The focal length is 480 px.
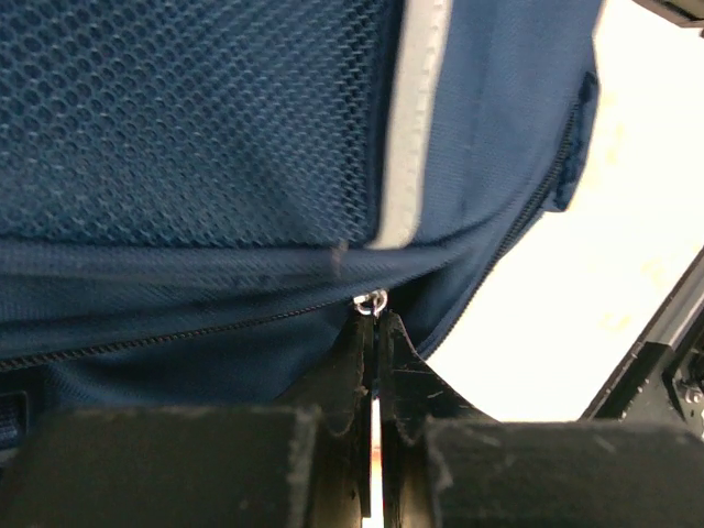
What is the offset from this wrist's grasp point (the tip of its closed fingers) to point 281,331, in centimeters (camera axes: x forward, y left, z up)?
(0.6, 3.0, -0.3)

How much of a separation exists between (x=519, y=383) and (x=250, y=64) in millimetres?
251

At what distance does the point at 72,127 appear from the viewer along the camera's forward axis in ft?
0.279

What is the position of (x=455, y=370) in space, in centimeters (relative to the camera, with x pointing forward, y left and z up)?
(25.6, -5.7, -5.8)

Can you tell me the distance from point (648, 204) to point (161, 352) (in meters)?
0.339

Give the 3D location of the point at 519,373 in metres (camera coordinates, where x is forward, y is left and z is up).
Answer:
(0.284, -0.102, -0.067)

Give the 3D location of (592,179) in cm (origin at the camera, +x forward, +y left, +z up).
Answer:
(29.7, -15.5, 5.4)

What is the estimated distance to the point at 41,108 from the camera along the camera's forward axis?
8.1cm

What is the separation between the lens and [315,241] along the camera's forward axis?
4.54 inches

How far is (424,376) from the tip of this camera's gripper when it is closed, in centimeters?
5.6

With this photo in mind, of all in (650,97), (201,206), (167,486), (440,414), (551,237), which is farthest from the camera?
(650,97)

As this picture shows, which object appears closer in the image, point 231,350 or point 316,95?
point 316,95

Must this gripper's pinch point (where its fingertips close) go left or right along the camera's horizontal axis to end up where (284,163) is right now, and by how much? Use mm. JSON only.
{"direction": "left", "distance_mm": 22}

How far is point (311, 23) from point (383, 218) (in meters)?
0.049

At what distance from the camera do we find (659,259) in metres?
0.353

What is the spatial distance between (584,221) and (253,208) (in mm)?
258

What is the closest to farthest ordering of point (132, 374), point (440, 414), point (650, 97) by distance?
point (440, 414) < point (132, 374) < point (650, 97)

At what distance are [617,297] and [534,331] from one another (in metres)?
0.092

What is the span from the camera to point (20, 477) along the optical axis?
0.110 feet

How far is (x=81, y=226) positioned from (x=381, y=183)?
0.219 feet

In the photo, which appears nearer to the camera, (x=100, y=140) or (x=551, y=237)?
(x=100, y=140)

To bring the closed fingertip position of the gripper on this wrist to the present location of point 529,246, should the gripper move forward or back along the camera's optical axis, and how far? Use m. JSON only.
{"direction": "forward", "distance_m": 0.125}

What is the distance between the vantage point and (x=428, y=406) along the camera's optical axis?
78 mm

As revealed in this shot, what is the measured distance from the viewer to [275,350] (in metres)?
0.156

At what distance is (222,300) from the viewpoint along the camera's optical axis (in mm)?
115

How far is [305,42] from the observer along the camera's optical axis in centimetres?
10.2

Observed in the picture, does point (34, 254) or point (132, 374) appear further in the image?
point (132, 374)
